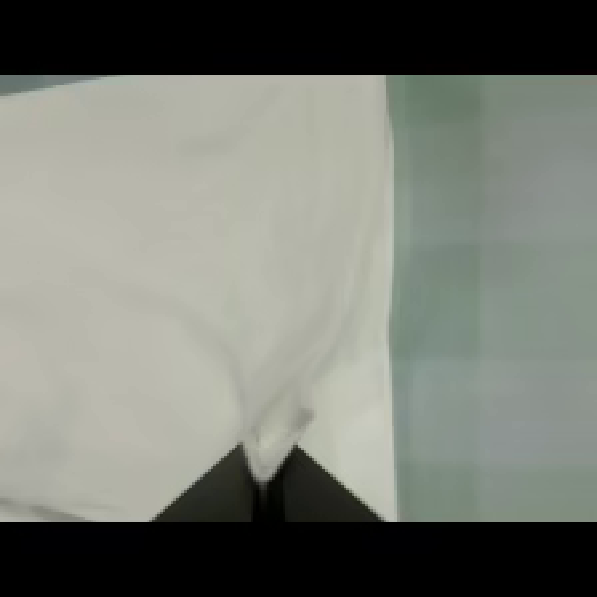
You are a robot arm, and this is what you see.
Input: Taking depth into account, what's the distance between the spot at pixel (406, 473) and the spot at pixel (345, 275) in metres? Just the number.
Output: 0.077
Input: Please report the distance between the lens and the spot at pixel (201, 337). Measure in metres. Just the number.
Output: 0.236
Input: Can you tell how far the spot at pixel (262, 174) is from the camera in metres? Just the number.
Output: 0.220
